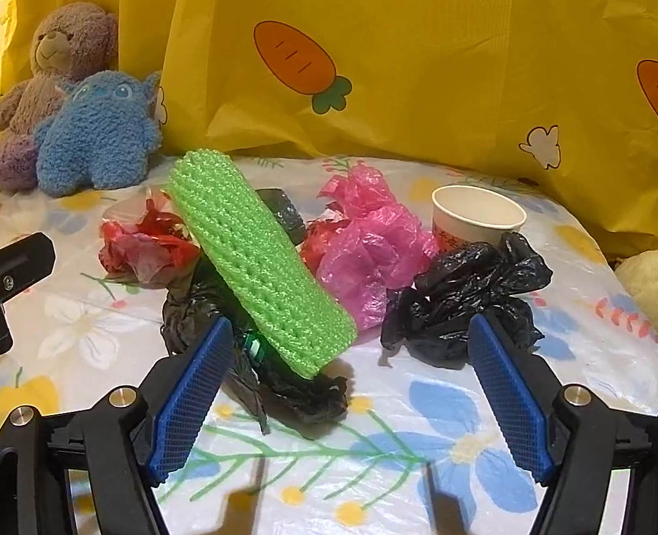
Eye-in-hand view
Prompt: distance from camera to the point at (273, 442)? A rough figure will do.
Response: 19 cm from the camera.

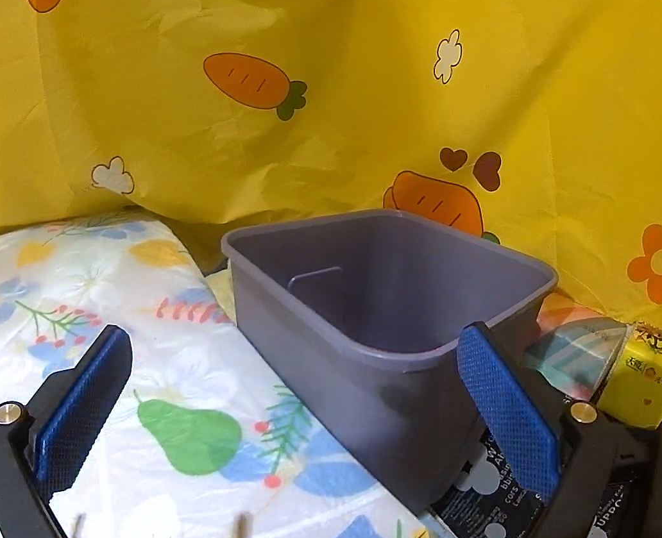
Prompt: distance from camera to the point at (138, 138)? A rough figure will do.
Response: 47 cm from the camera.

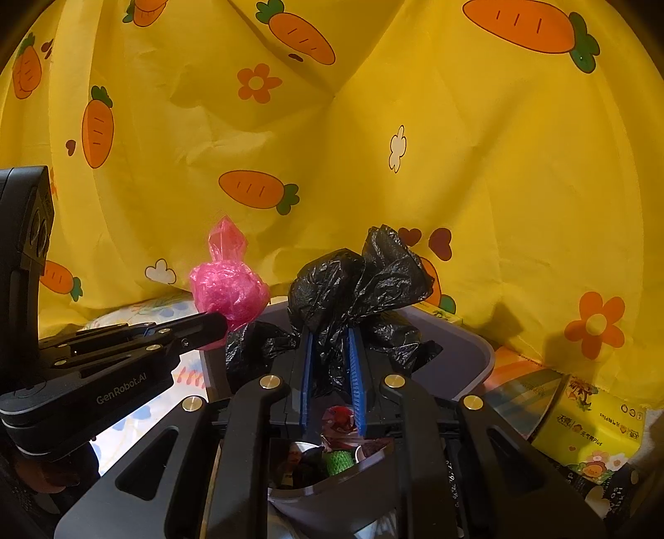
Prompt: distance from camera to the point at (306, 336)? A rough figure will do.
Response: 11 cm from the camera.

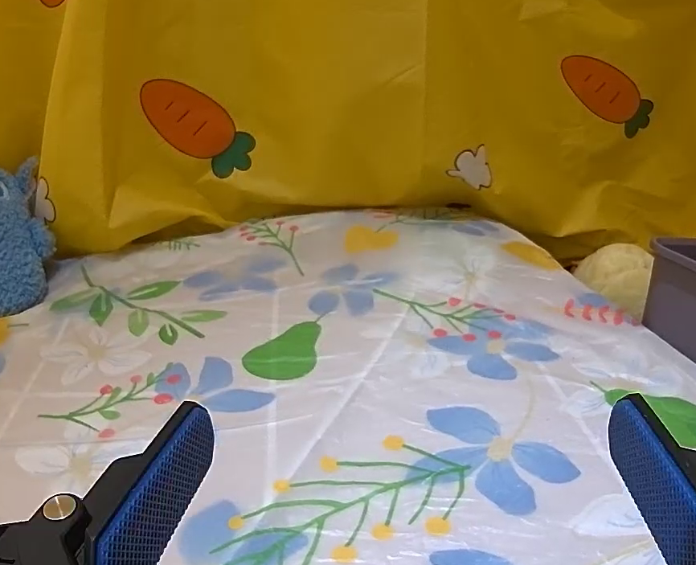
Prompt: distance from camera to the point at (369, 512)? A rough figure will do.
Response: 24 cm from the camera.

